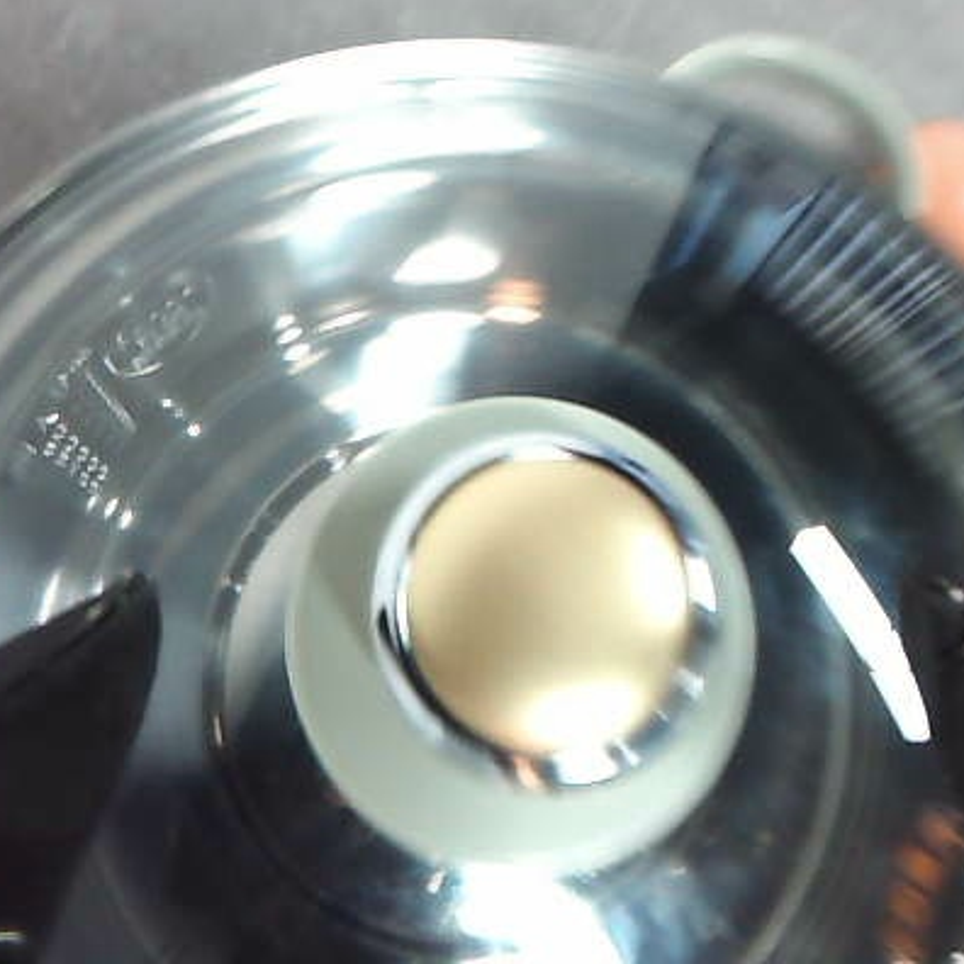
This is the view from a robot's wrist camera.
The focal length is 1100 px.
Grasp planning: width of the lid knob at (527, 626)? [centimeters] ~3.9cm
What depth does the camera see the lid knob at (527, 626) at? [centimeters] ~14.5cm
